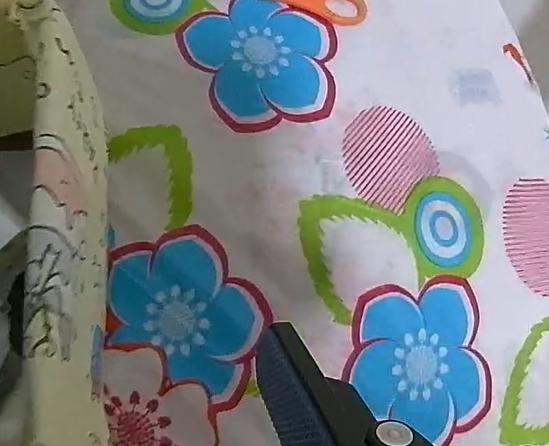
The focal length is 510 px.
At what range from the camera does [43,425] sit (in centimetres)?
10.4

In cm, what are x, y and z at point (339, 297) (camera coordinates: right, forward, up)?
(3.0, 22.8, -3.3)

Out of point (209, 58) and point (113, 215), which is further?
point (209, 58)

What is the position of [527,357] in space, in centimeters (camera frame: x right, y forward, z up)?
(13.5, 23.7, -6.7)

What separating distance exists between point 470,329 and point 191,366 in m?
0.134

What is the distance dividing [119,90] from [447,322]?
196 mm

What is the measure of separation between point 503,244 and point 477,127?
0.212 ft

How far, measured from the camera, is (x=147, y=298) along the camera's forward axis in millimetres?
214

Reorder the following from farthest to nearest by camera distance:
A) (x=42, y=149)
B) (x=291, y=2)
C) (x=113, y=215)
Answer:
(x=291, y=2) > (x=113, y=215) > (x=42, y=149)

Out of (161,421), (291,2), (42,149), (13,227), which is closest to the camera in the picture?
(42,149)

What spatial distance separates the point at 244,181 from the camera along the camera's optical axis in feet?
0.776

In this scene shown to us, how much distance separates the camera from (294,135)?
248 millimetres

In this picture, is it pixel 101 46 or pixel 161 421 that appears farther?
pixel 101 46

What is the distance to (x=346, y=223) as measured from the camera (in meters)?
0.239

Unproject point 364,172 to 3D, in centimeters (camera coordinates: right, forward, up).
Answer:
(4.4, 24.8, 2.3)

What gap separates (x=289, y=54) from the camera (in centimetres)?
26.2

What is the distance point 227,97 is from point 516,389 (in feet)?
0.681

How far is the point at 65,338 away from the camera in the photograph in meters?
0.122

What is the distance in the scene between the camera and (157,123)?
23.8 cm

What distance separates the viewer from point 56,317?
11.5 centimetres

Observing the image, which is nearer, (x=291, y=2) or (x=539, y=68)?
(x=291, y=2)

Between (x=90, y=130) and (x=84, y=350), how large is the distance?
7.5 cm

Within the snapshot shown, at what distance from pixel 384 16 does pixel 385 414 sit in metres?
0.213
